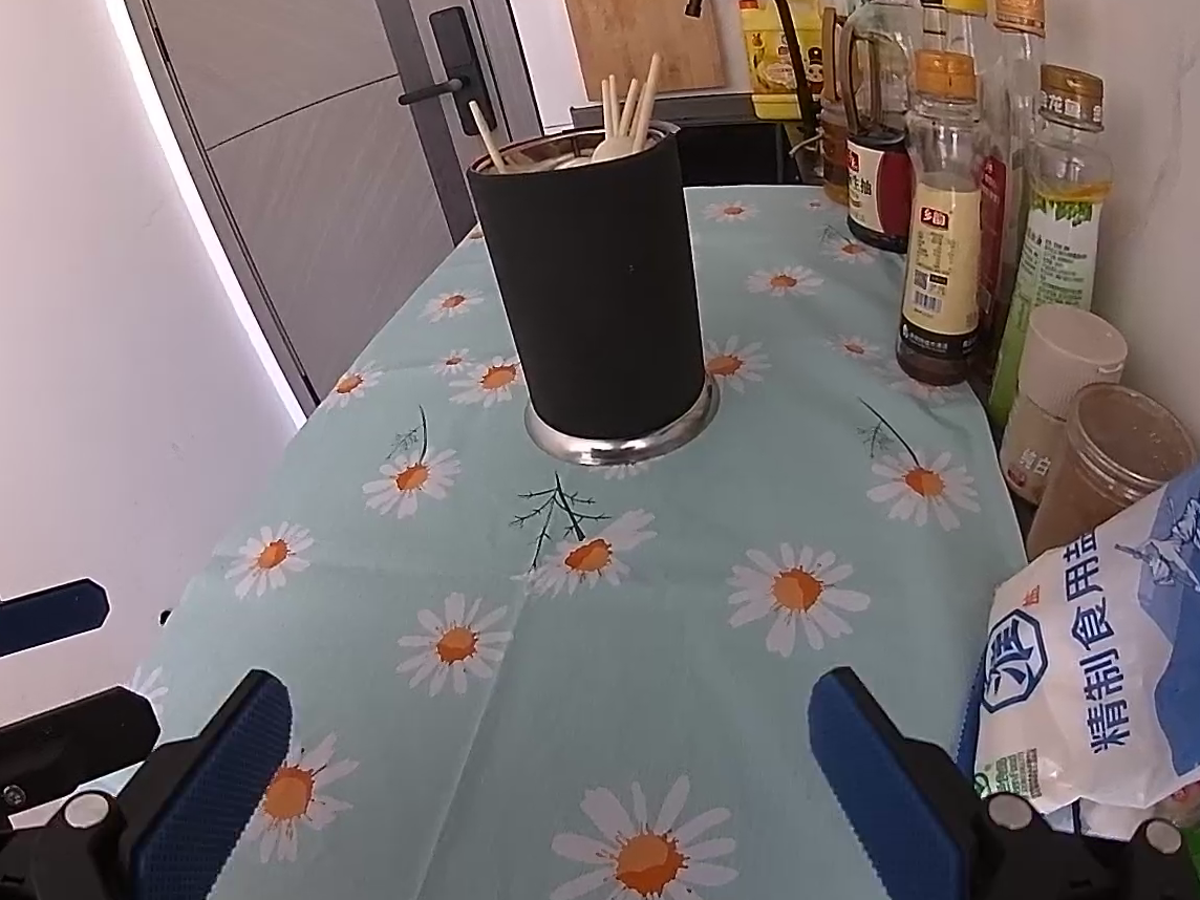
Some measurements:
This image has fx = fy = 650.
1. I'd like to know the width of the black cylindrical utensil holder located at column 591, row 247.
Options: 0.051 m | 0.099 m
0.099 m
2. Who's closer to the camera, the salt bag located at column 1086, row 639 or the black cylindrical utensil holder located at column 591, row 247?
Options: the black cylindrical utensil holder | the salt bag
the salt bag
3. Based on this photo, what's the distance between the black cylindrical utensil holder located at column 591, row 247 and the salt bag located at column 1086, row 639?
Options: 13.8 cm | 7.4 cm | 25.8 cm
25.8 cm
